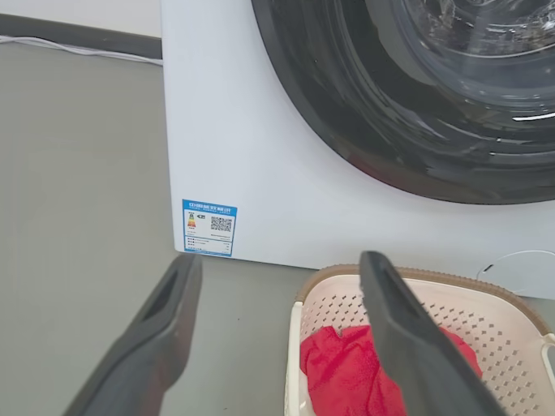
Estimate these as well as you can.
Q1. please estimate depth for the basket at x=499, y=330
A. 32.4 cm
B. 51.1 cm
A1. B. 51.1 cm

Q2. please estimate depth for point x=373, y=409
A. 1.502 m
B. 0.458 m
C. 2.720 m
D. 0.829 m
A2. B. 0.458 m

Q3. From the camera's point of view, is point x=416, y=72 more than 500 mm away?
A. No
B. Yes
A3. A. No

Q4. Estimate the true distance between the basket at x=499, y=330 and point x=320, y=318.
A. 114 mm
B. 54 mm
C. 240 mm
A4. C. 240 mm

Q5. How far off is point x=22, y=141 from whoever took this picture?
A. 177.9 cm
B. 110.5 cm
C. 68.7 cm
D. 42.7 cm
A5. C. 68.7 cm

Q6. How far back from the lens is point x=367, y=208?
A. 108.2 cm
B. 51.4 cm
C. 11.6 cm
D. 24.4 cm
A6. B. 51.4 cm

